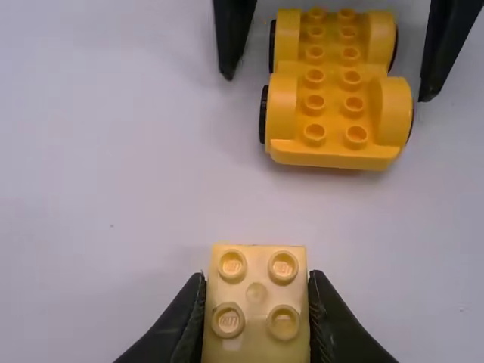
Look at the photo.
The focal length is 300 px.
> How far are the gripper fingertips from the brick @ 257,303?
9 millimeters
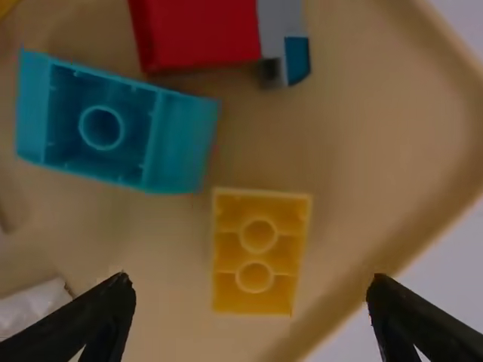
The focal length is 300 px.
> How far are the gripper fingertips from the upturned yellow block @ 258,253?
13 millimeters
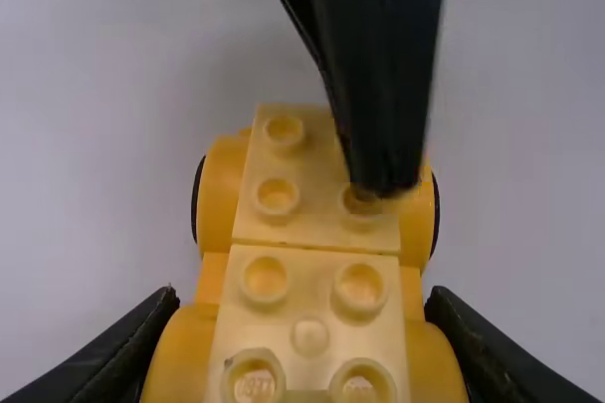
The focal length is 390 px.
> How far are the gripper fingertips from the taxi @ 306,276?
32 millimeters
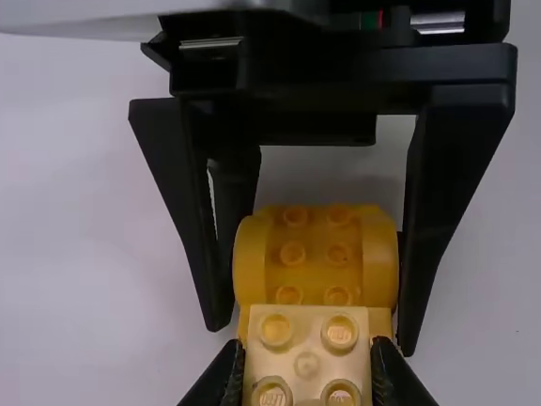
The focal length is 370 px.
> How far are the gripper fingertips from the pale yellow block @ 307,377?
7 millimeters
